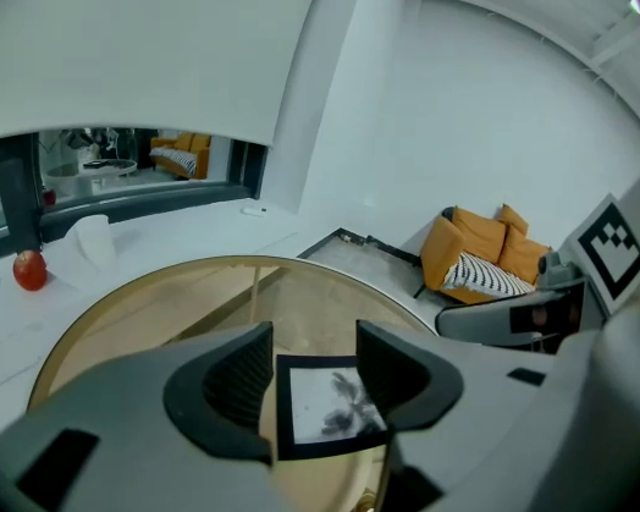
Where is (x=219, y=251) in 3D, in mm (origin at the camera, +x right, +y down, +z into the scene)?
(-277, -9, 470)

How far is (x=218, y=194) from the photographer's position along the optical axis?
0.72 meters

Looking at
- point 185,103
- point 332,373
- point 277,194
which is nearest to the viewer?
point 332,373

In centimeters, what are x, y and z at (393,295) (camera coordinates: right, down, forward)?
(49.6, 27.0, 120.0)

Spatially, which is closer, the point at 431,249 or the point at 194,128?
the point at 194,128

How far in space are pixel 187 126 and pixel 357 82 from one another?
2.812 feet

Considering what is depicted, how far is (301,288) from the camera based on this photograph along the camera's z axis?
431mm

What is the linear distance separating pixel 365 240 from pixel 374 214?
0.26 metres

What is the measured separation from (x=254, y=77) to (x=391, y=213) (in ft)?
4.85

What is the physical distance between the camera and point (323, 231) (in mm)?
1301

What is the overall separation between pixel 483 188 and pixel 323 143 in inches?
57.96

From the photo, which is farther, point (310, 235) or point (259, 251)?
point (310, 235)

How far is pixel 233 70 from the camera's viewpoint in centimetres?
37.3

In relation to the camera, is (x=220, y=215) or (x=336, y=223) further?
(x=336, y=223)

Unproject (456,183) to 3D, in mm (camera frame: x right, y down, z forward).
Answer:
(1171, -585, 1292)

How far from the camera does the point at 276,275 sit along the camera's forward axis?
41.3 cm

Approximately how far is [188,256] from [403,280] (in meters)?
1.43

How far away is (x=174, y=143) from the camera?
2.31m

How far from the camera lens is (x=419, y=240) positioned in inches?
63.24

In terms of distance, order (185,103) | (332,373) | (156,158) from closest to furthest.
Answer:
(332,373) → (185,103) → (156,158)

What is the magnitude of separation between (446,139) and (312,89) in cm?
127.4

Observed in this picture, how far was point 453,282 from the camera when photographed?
0.98 m

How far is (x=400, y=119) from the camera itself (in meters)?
1.24
